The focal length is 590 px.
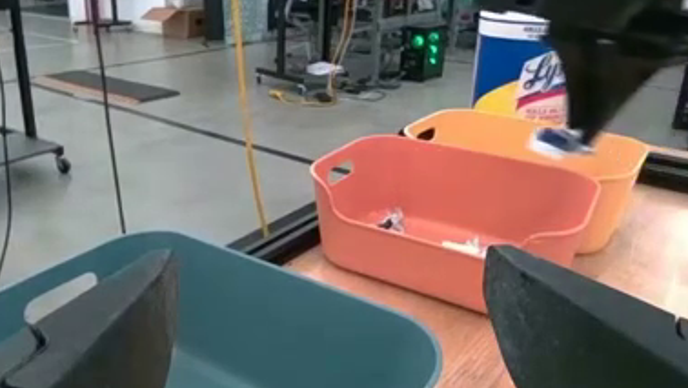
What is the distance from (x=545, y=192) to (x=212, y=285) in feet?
1.01

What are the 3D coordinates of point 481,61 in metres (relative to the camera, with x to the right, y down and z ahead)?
(0.147, -0.145, 0.655)

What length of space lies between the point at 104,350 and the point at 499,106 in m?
0.61

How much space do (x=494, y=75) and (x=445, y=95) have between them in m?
3.33

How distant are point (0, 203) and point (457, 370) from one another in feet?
7.43

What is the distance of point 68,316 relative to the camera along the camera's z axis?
0.07 metres

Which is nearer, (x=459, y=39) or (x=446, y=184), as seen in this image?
(x=446, y=184)

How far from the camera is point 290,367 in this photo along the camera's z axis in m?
0.32

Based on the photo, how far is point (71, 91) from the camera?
144.25 inches

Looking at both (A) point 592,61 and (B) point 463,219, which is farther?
(B) point 463,219

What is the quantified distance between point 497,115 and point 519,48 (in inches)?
2.90

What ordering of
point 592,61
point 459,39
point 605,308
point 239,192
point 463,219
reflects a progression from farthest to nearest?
point 459,39 → point 239,192 → point 463,219 → point 592,61 → point 605,308

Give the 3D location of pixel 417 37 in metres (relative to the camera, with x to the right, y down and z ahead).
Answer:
(0.507, -1.103, 4.186)

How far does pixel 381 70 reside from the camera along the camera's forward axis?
418.7cm

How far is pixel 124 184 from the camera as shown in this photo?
2.32 meters

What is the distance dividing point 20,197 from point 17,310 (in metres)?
2.23

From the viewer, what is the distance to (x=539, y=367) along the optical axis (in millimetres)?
93

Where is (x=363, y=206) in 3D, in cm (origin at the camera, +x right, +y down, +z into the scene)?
(1.6, 1.2, 56.3)

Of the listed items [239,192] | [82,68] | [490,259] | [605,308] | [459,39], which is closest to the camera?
[605,308]

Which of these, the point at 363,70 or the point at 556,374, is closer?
the point at 556,374

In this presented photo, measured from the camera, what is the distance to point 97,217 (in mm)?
2098

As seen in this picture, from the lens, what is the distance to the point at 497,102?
2.085ft

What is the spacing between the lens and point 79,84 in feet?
12.26
